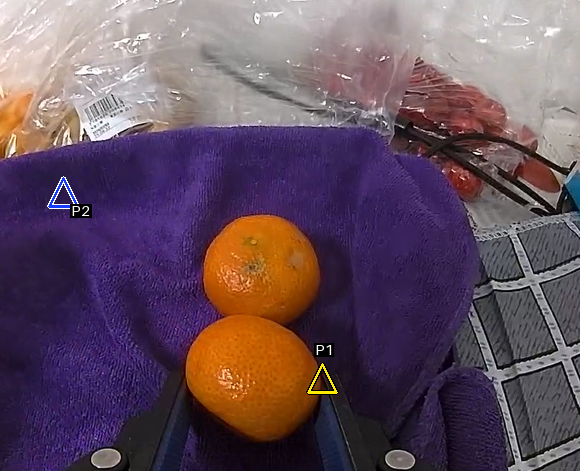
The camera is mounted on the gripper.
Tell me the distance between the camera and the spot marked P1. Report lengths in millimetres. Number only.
109
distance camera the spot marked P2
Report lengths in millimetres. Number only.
178
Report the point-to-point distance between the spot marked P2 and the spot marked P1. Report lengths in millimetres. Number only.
156
